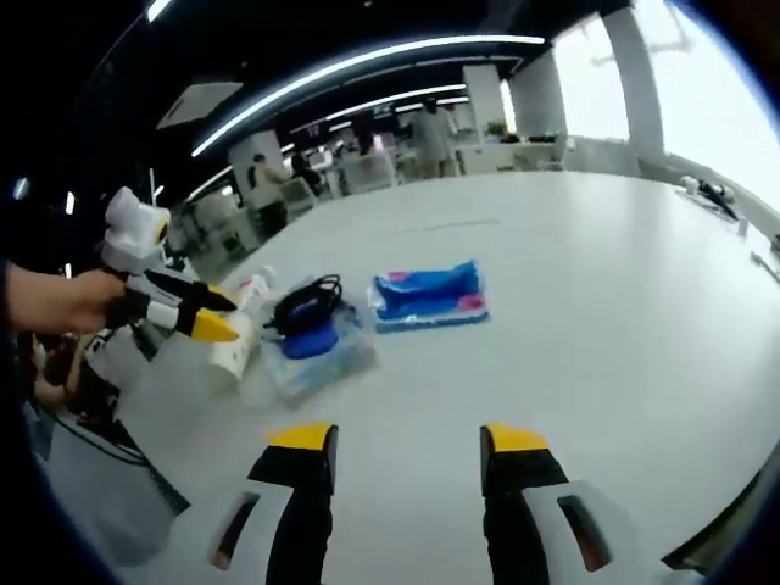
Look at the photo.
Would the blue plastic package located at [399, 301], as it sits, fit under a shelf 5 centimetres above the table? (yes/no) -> yes
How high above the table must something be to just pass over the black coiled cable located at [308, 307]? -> 2.6 centimetres
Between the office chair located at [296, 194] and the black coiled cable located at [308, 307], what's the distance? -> 278.9 centimetres
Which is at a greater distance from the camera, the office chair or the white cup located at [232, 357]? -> the office chair
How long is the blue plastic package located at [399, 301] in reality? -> 13.3 centimetres
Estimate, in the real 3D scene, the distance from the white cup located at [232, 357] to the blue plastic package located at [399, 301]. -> 20.8 centimetres
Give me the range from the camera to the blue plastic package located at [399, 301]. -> 30.4 centimetres
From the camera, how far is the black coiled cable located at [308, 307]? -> 31.5 centimetres
